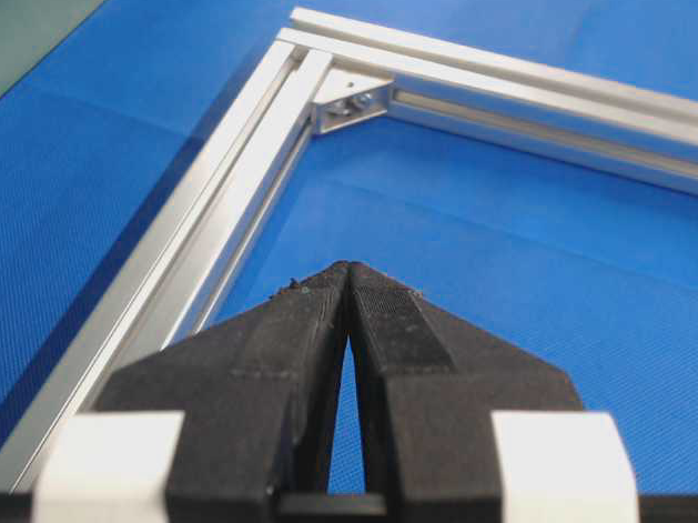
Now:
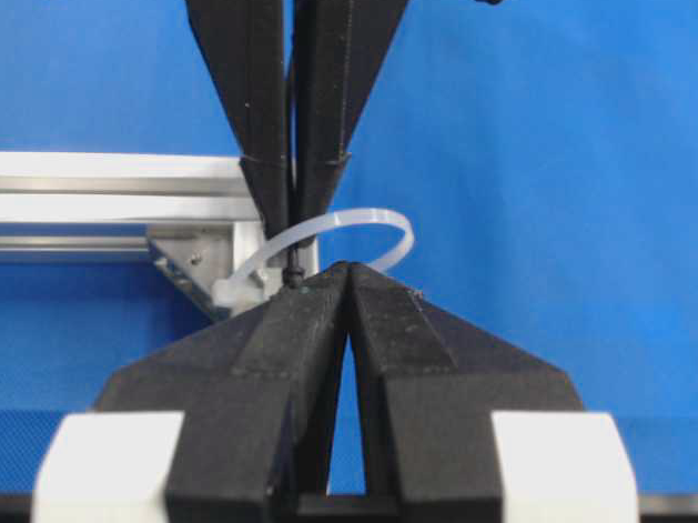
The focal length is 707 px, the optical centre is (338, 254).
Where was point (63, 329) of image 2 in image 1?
[678, 233]
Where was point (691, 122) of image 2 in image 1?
out of view
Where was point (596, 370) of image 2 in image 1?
out of view
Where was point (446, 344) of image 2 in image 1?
on the gripper
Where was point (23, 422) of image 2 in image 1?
[656, 286]
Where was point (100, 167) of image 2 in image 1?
out of view
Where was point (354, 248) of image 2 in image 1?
out of view
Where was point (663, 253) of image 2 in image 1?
out of view
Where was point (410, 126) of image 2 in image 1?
out of view
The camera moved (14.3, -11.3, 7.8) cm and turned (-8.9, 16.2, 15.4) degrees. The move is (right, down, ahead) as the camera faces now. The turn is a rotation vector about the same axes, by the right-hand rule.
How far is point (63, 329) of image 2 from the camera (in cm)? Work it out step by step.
Same point in image 1: (678, 233)
Lens distortion: small
Without the rotation = (678, 233) rotated by (8.9, -16.2, -15.4) degrees = (433, 70)
Shift in x = 433 - 63 = 370 px
Pixels from centre = 433 - 338 = 95 px
Depth = (focal length * move right - pixels from centre * move ahead) / shift = (707 * 14.3 - 95 * 7.8) / 370 = (10110.1 - 741) / 370 = 9369.1 / 370 = 25.3 cm
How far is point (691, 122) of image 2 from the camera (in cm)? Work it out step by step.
Same point in image 1: out of view, so can't triangulate
Depth: about 35.0 cm
